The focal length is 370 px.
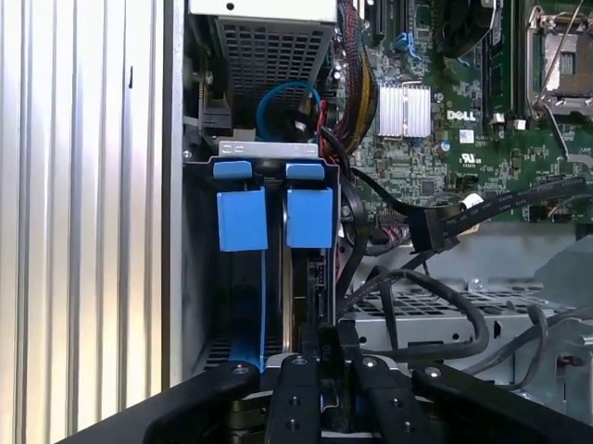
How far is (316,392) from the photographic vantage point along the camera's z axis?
95mm

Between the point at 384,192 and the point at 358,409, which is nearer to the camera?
the point at 358,409

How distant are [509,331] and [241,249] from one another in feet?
0.607

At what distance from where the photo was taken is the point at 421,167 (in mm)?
310

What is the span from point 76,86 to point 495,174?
36.3 cm

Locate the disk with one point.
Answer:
[313,277]

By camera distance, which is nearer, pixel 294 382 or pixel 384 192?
pixel 294 382

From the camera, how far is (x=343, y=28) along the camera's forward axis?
0.229 meters

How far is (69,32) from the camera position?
30.0cm

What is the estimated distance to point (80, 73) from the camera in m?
0.301

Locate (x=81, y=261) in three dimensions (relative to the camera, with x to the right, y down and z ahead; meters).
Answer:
(-0.177, 0.029, 0.298)

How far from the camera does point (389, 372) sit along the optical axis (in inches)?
4.23

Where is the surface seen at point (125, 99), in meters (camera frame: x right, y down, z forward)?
(-0.144, -0.107, 0.306)

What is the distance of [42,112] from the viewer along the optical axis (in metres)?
0.296

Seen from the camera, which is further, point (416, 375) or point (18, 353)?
point (18, 353)

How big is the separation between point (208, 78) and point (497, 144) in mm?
259

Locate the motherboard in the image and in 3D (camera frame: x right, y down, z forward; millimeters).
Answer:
(417, 138), at (101, -74, 308)

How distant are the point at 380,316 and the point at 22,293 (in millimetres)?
282

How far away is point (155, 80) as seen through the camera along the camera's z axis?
1.016 feet
